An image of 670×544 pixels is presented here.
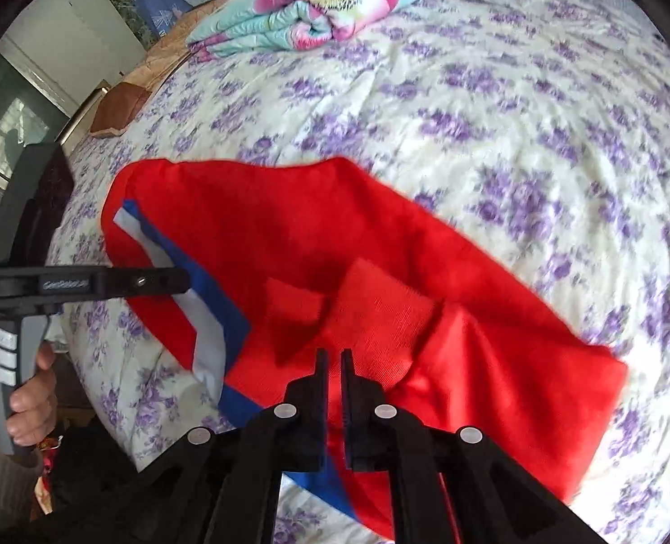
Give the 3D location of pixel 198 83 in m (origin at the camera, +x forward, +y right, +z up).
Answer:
(0.368, -0.242, 0.345)

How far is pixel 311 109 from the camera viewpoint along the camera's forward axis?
0.242m

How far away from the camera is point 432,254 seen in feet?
0.516

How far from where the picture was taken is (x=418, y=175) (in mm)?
190

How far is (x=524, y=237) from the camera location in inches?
5.92

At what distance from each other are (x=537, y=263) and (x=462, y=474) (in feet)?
0.466

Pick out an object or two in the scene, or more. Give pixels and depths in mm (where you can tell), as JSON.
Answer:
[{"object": "ribbed cuffs", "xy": [376, 308], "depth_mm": 140}, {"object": "bedspread", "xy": [488, 93], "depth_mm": 201}, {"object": "folded floral quilt", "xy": [304, 12]}]

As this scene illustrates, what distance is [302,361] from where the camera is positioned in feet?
0.453

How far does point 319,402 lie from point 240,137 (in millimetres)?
262

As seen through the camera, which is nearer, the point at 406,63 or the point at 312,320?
the point at 312,320

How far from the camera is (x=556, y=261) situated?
5.38 inches

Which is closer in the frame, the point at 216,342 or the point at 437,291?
the point at 437,291

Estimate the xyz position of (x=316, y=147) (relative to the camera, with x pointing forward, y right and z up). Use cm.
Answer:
(22.4, -1.6, 10.8)

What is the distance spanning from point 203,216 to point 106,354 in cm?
18.1

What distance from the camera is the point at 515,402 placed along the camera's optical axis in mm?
114

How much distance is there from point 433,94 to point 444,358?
0.239 metres

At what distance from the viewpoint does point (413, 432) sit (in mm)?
65

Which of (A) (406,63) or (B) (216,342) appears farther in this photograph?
(A) (406,63)
